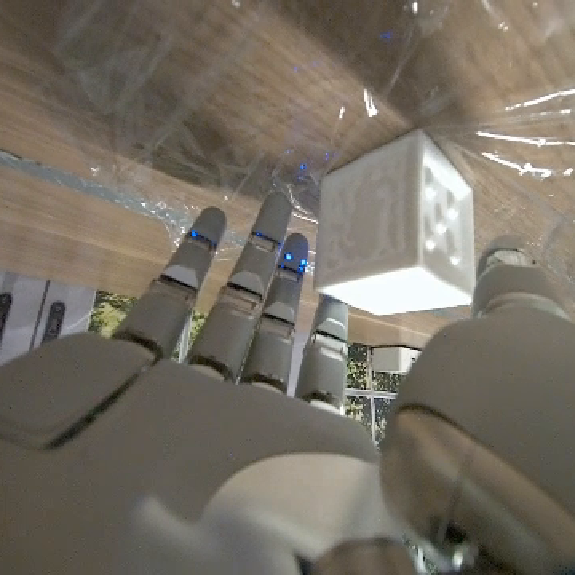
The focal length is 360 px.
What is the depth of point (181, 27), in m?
0.104
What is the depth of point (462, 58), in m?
0.108
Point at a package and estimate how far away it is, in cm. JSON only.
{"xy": [398, 226], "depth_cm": 13.2}
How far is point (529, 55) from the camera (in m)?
0.105
